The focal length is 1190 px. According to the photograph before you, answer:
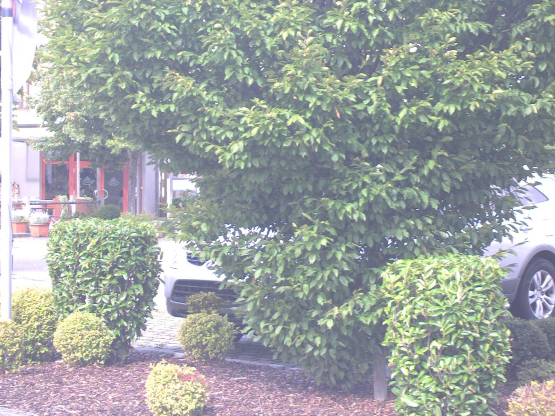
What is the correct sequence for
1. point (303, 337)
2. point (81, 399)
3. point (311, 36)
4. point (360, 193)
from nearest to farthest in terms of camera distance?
point (311, 36)
point (360, 193)
point (303, 337)
point (81, 399)

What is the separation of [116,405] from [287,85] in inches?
111

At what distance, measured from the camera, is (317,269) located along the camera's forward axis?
21.9 ft

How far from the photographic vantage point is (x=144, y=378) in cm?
857

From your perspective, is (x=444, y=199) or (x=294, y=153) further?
(x=444, y=199)

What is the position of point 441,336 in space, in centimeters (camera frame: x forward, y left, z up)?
(607, -83, -65)

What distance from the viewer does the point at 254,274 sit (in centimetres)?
708

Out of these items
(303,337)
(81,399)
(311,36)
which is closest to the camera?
(311,36)

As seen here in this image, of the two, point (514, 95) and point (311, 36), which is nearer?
point (311, 36)

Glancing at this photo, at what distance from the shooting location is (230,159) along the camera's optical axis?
250 inches

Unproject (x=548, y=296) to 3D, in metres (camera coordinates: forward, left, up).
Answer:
(12.16, -2.77, -0.90)

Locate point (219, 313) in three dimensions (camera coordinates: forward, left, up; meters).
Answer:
(10.07, 0.49, -0.89)

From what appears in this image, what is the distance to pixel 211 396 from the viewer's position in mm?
7045

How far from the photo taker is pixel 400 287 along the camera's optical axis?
6.30m

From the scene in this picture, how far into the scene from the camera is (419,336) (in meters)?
6.22

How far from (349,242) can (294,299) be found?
45cm

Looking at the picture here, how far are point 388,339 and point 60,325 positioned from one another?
4258mm

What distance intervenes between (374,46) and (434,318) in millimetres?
1419

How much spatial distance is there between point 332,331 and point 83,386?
250 centimetres

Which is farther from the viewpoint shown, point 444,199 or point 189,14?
point 444,199

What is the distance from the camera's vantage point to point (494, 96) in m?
6.06

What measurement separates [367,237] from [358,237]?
9 centimetres

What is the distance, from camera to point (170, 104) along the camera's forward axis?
6487 millimetres
